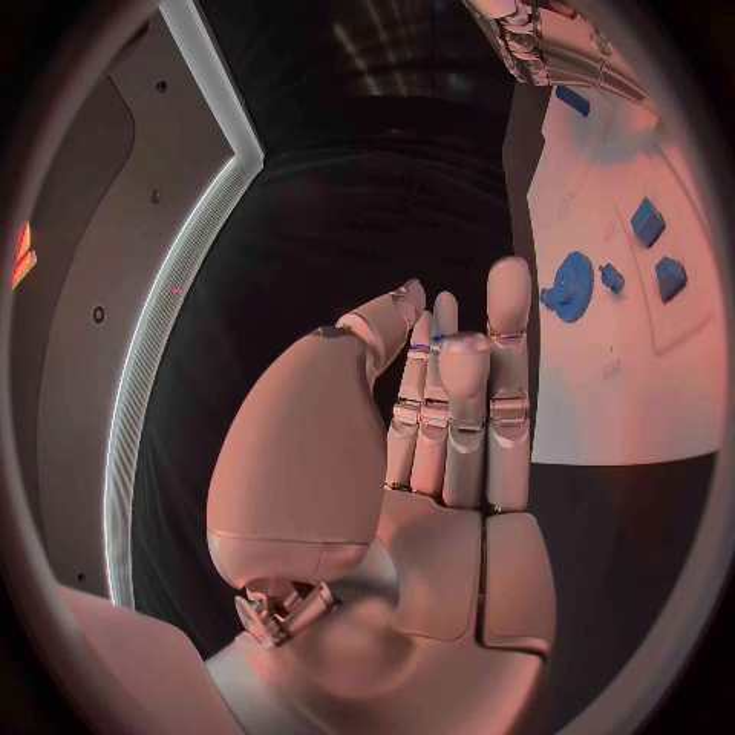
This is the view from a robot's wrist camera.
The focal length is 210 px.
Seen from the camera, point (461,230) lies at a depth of 74.3 cm.
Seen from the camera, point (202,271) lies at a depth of 107.3 cm.
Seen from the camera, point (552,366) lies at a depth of 22.3 cm.
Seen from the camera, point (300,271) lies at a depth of 86.8 cm.
